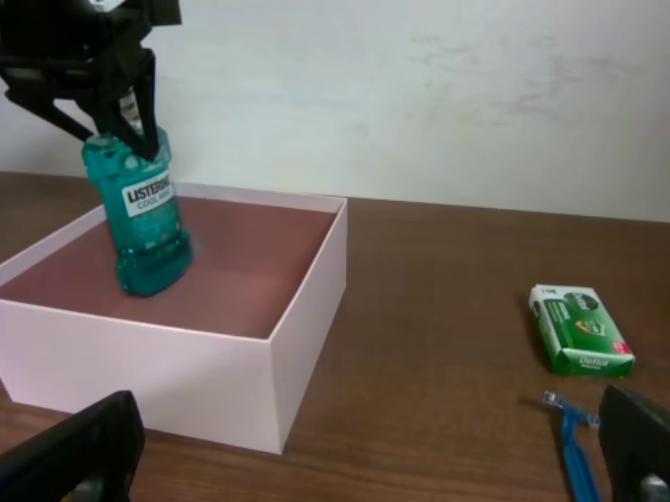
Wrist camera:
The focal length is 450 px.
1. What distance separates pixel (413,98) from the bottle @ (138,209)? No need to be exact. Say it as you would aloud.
fourteen inches
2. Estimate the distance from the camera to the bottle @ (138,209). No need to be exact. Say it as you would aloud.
fourteen inches
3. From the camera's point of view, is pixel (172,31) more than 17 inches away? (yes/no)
yes
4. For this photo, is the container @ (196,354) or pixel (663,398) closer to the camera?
the container @ (196,354)
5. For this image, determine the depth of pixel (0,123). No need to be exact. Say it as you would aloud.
twenty-seven inches
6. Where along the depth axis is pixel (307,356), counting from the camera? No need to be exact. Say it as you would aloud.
twelve inches
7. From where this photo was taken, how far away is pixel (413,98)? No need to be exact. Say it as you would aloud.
twenty-two inches
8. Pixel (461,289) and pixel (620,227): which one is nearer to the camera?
pixel (461,289)
